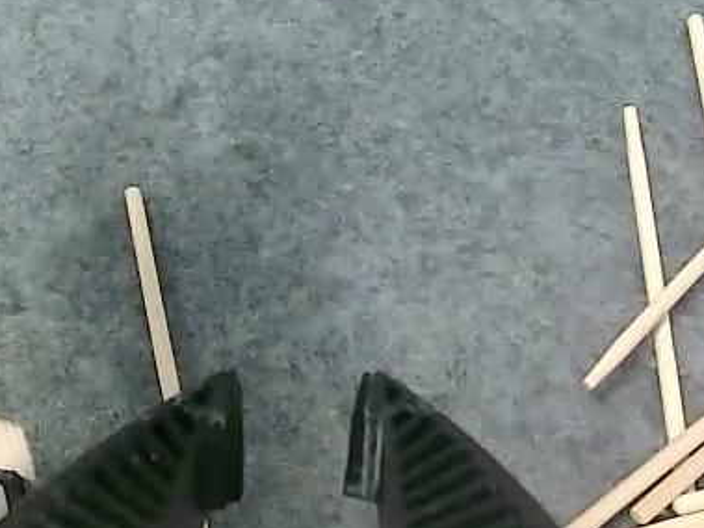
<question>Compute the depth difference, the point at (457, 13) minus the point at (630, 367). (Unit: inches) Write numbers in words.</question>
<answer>Two inches</answer>
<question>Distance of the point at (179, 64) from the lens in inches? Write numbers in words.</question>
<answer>Twelve inches</answer>
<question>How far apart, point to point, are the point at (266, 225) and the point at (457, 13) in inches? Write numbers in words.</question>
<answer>Five inches</answer>
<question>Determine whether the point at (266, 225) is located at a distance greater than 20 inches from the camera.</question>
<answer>No</answer>
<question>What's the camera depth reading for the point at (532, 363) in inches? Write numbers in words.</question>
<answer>Eleven inches</answer>
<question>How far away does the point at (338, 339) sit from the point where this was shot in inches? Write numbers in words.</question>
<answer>Eleven inches</answer>
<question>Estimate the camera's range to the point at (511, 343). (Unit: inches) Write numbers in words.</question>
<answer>Eleven inches</answer>
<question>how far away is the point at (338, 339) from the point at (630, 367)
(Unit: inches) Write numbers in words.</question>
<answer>Four inches</answer>
